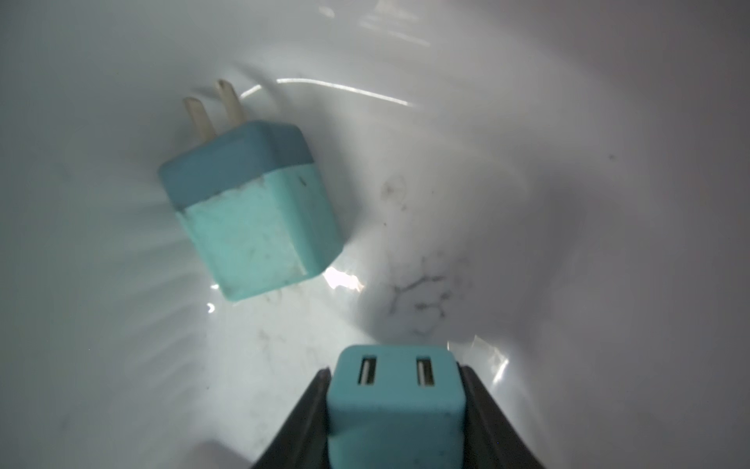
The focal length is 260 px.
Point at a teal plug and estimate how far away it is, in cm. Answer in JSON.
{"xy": [243, 186], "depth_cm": 7.5}
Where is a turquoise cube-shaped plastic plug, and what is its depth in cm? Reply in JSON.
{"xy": [397, 398], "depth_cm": 7.1}
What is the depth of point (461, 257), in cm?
10.1
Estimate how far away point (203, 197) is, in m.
0.077
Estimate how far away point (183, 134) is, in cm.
8.4
